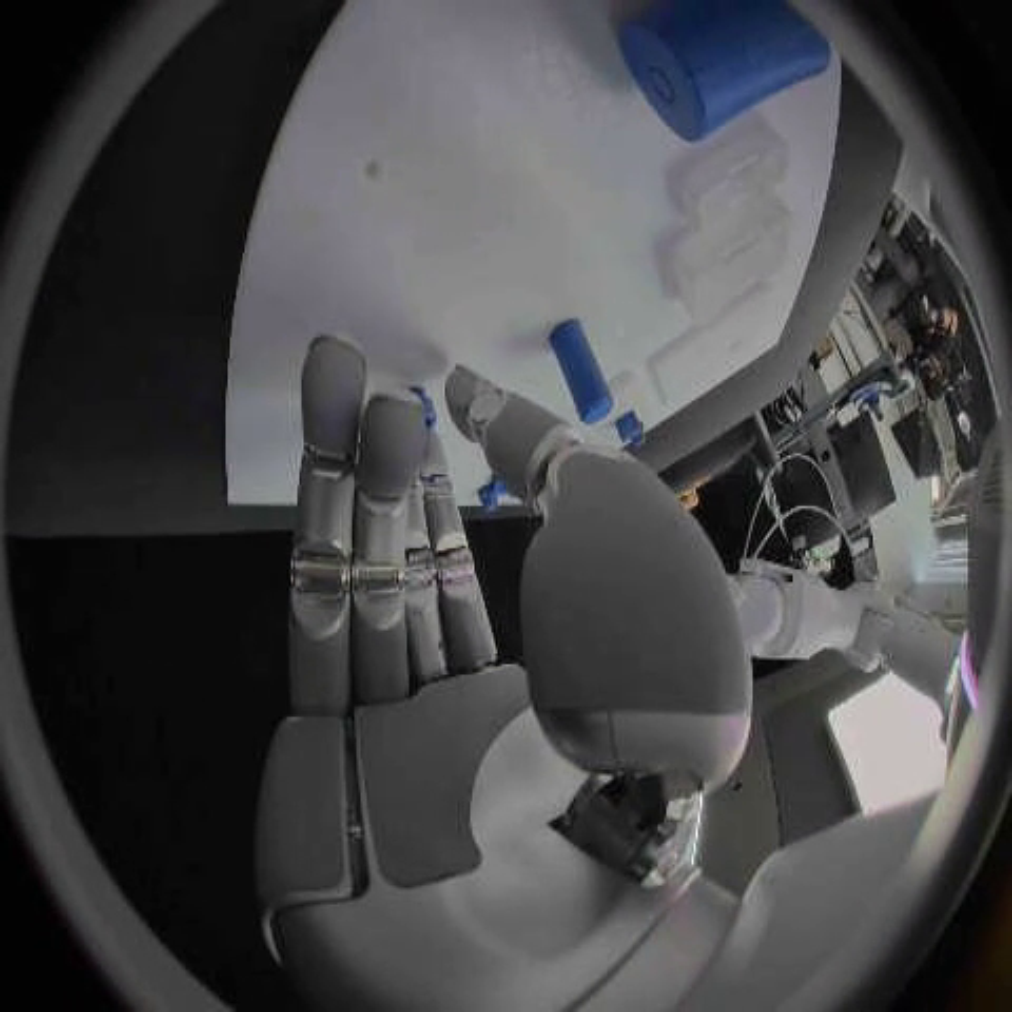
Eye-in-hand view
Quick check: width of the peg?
The peg is approximately 1.6 cm in width.
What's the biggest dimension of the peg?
The physical length of the peg comes to roughly 4.2 cm.
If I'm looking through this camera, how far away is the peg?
Measured from the camera, the peg is 11.2 cm away.
